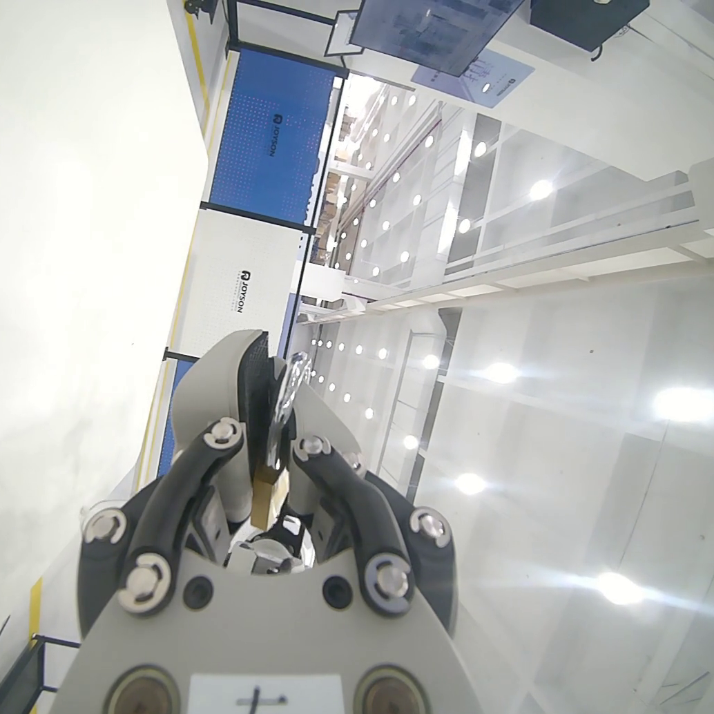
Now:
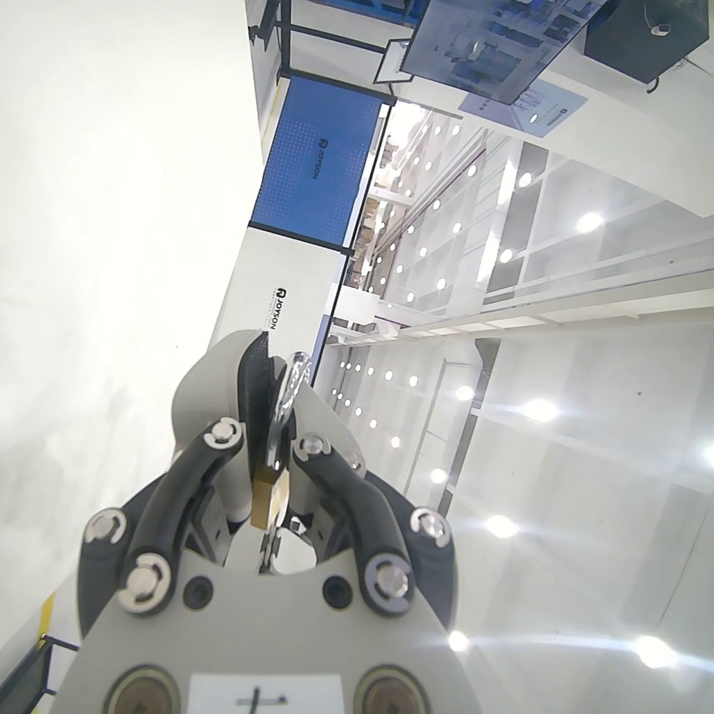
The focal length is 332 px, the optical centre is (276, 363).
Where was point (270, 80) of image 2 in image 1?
[218, 54]
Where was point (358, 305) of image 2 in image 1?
[325, 282]
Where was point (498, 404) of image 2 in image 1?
[463, 370]
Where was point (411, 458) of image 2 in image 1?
[384, 428]
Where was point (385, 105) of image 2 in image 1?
[338, 78]
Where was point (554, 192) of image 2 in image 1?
[508, 161]
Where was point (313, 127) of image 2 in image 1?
[267, 102]
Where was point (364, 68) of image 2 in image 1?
[314, 40]
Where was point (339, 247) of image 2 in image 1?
[300, 226]
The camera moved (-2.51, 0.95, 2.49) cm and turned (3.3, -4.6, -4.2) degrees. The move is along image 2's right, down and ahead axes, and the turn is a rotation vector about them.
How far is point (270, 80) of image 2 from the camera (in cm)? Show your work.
Match in image 1: (218, 54)
Lens distortion: too large to triangulate
Depth by eye ≈ 272.4 cm
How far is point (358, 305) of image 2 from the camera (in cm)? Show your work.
Match in image 1: (325, 282)
Lens distortion: small
With the camera's turn undone = (325, 282) rotated by (-3.3, 4.6, 4.2) degrees = (357, 306)
Parallax in x = 357 - 358 = -1 px, too small to triangulate
Depth by eye ≈ 779.1 cm
